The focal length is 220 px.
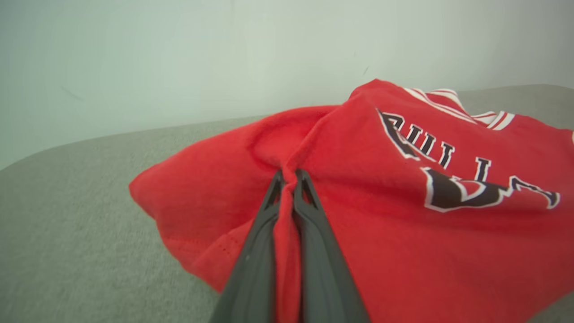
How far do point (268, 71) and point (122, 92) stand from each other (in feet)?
0.866

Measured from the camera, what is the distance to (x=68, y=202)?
186 mm

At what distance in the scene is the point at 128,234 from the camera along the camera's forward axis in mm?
157

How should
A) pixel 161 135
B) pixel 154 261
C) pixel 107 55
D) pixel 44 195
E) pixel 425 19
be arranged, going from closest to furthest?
pixel 154 261 → pixel 44 195 → pixel 161 135 → pixel 107 55 → pixel 425 19

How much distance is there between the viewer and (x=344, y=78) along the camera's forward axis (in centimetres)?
45.2

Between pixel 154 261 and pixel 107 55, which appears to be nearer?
pixel 154 261

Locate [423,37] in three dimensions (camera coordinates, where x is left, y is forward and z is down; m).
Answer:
(-0.281, 0.435, -0.276)

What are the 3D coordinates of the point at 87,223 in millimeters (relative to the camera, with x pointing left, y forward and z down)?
(158, 166, 41)

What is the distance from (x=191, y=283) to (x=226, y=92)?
1.201 ft

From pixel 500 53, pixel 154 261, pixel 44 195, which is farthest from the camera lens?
pixel 500 53

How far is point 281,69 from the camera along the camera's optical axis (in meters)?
0.416

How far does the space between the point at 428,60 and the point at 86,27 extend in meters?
0.634

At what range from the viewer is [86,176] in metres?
0.215

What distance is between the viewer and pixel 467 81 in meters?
0.519

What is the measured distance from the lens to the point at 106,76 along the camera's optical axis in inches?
14.02

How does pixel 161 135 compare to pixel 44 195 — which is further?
pixel 161 135

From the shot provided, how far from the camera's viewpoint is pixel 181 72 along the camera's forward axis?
0.380 metres

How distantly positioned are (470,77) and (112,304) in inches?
29.23

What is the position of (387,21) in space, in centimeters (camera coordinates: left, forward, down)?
(-19.2, 40.4, -28.6)

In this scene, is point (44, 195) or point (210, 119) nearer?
point (44, 195)

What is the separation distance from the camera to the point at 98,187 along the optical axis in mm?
200

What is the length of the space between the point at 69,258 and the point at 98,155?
5.81 inches

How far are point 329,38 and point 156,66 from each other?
1.025 feet
